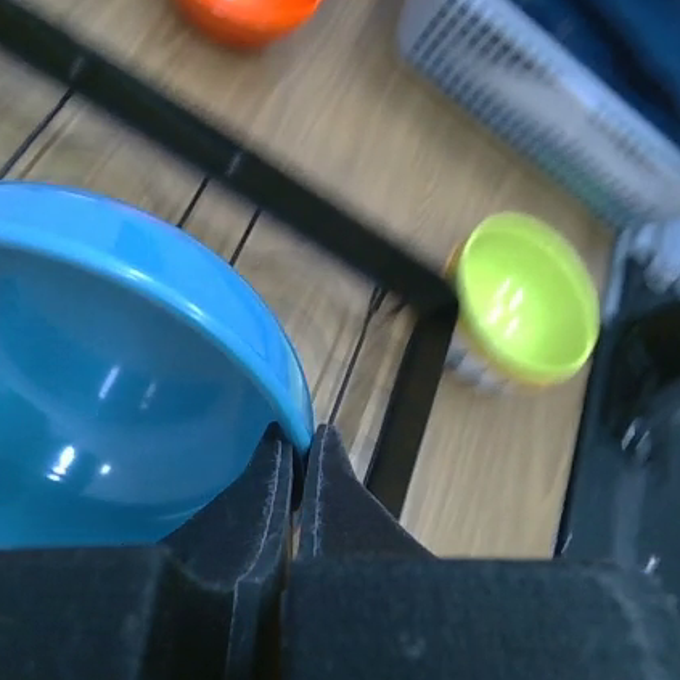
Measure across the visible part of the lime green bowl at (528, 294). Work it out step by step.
Real size: about 10.9 cm
Edge pixels: (468, 242), (586, 360)
Size in the image = sqrt((586 - 468)^2 + (360 - 242)^2) = 167 px
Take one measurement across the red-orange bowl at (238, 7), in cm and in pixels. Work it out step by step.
Real size: about 9.6 cm
Edge pixels: (179, 7), (317, 7)
Size in the image = 317 - 179 = 138 px
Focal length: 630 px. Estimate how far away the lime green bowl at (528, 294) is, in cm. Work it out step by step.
Distance = focal length * real size / size in the image = 630 * 10.9 / 167 = 41.1 cm
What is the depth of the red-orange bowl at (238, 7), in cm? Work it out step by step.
Distance = focal length * real size / size in the image = 630 * 9.6 / 138 = 43.8 cm
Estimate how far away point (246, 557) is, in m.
0.07
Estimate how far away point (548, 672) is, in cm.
3.0
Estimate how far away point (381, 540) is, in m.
0.08
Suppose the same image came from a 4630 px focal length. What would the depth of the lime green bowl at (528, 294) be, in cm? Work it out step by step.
Distance = focal length * real size / size in the image = 4630 * 10.9 / 167 = 302.2 cm
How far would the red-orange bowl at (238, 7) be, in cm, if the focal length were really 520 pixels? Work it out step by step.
Distance = focal length * real size / size in the image = 520 * 9.6 / 138 = 36.2 cm
